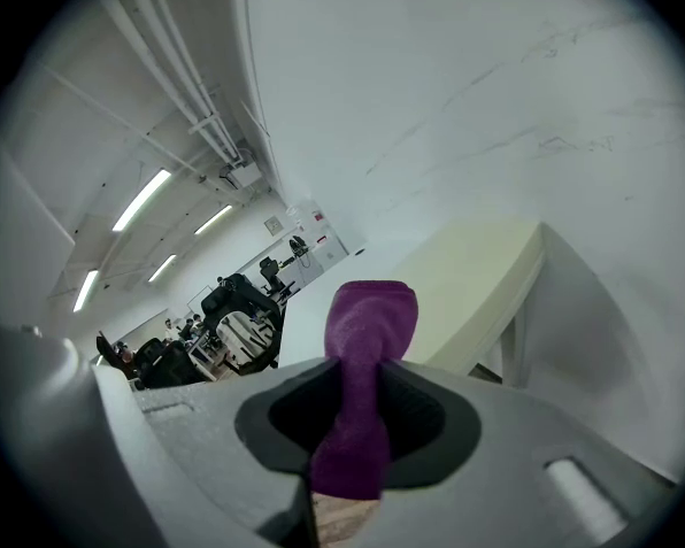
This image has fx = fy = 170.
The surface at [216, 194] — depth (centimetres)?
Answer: Roughly 367.3 centimetres.
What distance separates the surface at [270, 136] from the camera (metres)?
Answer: That's 1.493 metres.
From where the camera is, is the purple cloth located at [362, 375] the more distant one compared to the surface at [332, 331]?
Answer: No
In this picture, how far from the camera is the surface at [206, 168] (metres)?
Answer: 2.656 metres, roughly.
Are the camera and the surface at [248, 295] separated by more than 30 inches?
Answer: Yes
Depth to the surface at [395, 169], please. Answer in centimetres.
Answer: Roughly 46.7 centimetres.
